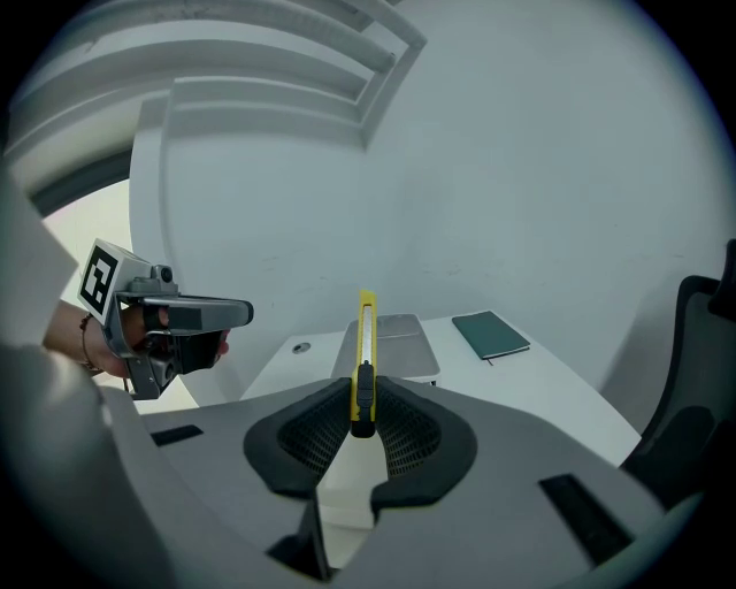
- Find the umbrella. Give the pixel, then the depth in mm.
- This photo doesn't show any umbrella.
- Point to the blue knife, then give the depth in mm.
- This image doesn't seem to have a blue knife in it.
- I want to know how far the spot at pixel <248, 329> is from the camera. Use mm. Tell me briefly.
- The range from the camera to the spot at pixel <248, 329> is 552mm.
